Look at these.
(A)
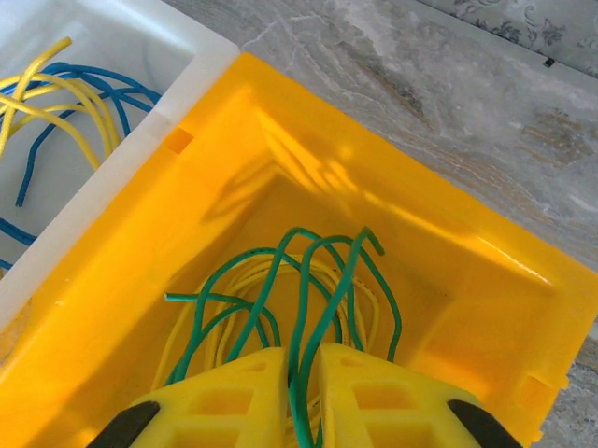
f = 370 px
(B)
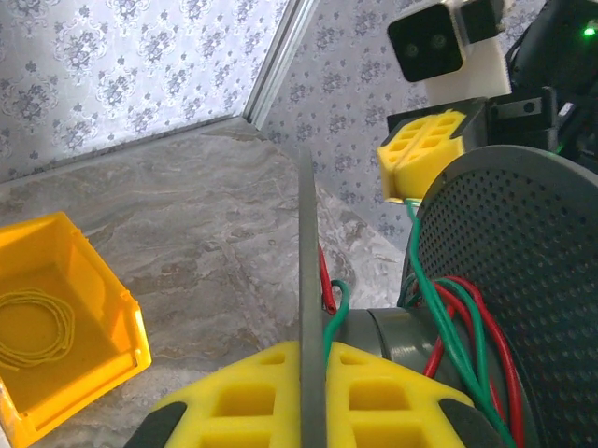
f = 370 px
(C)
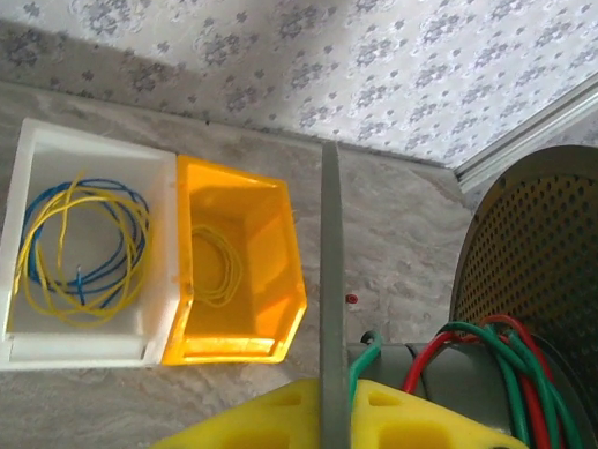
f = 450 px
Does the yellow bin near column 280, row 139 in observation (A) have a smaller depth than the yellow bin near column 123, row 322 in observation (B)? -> yes
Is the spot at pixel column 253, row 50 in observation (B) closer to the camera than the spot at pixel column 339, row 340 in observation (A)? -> no
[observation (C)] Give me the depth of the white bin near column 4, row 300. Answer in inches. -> 12
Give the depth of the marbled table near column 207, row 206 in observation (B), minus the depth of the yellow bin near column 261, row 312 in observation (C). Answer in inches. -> 5
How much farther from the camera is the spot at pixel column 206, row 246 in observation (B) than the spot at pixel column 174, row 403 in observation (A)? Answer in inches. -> 19
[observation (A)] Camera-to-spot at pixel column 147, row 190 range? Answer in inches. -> 4
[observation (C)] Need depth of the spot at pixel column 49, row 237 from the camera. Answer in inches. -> 15
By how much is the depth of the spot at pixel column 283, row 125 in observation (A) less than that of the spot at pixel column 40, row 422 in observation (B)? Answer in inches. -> 7
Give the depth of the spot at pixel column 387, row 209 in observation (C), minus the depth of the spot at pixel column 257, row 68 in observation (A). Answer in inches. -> 23
